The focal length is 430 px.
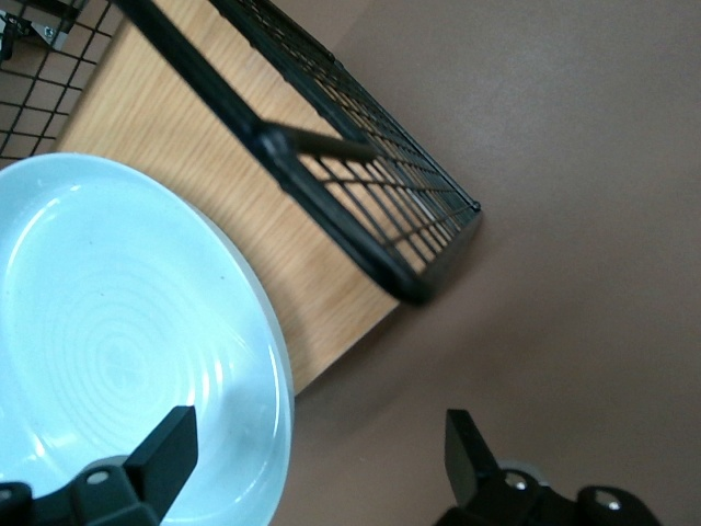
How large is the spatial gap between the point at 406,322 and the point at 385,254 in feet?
0.778

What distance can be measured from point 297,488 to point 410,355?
17.1 cm

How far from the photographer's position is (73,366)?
23.8cm

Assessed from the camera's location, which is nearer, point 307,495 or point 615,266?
point 615,266

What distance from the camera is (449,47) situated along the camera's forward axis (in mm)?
279

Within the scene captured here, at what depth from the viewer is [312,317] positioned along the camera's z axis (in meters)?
0.205

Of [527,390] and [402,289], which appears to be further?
[527,390]

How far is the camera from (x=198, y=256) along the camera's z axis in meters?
0.197

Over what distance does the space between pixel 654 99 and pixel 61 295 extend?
14.12 inches

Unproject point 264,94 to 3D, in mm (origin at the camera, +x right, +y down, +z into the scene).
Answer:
(-41, -78, 195)

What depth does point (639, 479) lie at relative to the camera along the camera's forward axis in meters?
0.284

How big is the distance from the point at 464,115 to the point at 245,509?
0.860 ft

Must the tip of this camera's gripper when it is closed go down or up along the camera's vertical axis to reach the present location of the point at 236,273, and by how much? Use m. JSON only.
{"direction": "up", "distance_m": 0.056}

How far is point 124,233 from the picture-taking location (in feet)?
0.700

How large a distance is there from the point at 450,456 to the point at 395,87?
243 mm

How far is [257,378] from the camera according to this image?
19.2 cm

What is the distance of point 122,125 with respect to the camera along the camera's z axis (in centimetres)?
22.5

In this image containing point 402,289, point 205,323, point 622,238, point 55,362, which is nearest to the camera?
point 402,289

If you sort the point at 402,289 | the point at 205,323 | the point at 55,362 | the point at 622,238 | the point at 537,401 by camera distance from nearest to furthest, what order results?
the point at 402,289 → the point at 205,323 → the point at 55,362 → the point at 622,238 → the point at 537,401

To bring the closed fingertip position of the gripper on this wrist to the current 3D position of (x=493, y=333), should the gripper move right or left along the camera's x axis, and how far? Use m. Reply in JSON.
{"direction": "right", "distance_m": 0.111}

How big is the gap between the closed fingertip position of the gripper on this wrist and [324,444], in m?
0.221

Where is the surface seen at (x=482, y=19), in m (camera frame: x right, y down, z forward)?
(0.083, -0.158, 0.270)

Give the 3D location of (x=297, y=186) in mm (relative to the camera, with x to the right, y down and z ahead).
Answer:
(-12, -17, 91)

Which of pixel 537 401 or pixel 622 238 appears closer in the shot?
pixel 622 238

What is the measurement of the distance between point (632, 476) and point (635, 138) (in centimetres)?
22.3

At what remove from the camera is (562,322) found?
0.285 metres

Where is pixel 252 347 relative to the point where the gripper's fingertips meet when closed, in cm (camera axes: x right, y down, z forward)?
(-3.5, -2.2, 2.8)
